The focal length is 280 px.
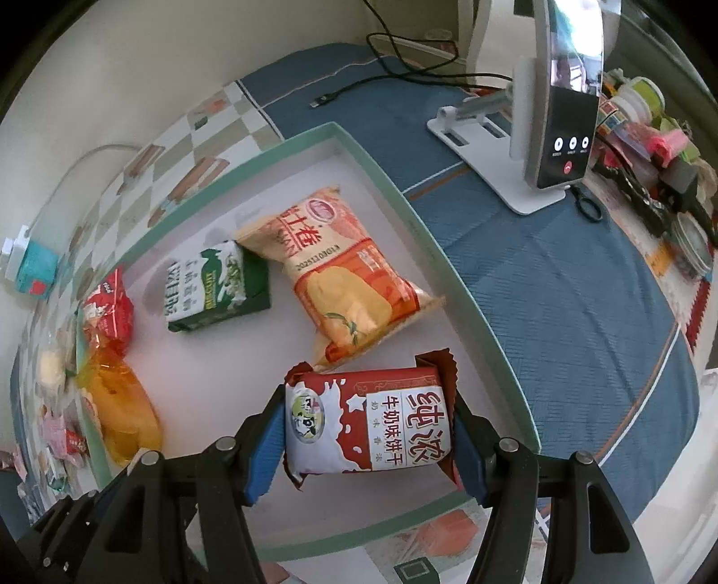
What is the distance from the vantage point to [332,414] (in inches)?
3.79

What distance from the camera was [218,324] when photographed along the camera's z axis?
158mm

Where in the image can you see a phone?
(569, 112)

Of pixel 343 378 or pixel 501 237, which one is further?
pixel 501 237

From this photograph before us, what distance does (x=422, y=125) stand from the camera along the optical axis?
0.610ft

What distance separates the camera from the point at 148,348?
0.533 feet

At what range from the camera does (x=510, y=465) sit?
0.208ft

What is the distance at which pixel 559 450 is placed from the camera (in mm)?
112

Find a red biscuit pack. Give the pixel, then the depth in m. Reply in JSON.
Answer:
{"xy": [369, 422], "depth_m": 0.095}

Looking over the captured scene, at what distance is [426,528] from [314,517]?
60mm

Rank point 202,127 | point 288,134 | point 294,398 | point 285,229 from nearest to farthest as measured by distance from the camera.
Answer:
1. point 294,398
2. point 285,229
3. point 288,134
4. point 202,127

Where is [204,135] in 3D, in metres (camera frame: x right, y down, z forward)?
(-0.189, -0.216, 0.235)

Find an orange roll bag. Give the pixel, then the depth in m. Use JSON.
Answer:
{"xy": [346, 278], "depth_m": 0.113}

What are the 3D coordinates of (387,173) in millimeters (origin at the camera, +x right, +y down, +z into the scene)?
(16, -100, 174)

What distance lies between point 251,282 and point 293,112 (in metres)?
0.201

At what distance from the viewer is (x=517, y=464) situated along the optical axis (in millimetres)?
62

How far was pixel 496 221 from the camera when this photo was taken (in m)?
0.154

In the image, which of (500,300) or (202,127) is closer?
(500,300)

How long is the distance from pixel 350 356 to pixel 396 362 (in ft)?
0.101

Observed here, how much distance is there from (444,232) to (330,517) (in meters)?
0.175
